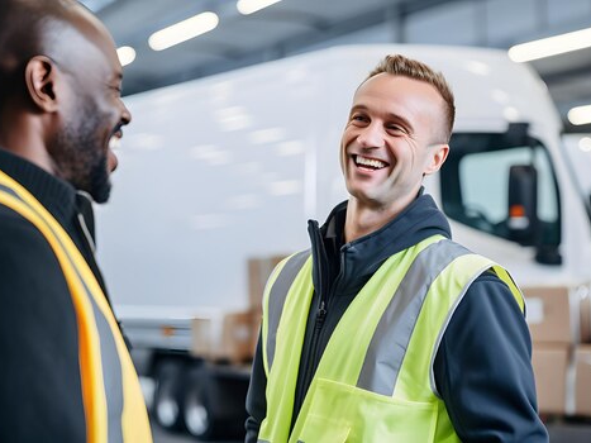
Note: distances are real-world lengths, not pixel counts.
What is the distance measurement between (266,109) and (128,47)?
8.44m

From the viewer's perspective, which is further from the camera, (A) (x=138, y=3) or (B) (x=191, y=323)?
(A) (x=138, y=3)

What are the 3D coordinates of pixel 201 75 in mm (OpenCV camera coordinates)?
(-1698, -2651, 17133)

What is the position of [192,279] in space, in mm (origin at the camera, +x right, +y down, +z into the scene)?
(-780, 438, 7185)

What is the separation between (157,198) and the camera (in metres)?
7.57

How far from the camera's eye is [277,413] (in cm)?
185

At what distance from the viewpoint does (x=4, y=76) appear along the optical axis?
1143mm

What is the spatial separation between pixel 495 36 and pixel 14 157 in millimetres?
13060

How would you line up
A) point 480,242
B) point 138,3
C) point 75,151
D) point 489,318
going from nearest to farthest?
1. point 75,151
2. point 489,318
3. point 480,242
4. point 138,3

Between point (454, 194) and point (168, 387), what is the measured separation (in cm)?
298

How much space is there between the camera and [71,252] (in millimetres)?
1093

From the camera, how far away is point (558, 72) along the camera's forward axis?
1695 centimetres

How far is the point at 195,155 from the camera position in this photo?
717 cm

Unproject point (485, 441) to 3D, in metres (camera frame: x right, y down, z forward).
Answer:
(0.32, 0.37, 1.59)

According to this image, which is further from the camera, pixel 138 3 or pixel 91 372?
pixel 138 3

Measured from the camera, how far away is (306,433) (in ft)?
5.65

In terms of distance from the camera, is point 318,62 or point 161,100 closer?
point 318,62

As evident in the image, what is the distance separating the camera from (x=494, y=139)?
617cm

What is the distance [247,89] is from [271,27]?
24.5ft

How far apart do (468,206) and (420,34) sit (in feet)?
26.4

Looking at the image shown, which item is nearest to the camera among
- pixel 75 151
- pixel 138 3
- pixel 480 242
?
pixel 75 151

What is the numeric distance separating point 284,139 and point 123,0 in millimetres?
6687

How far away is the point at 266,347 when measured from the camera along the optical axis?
204 centimetres
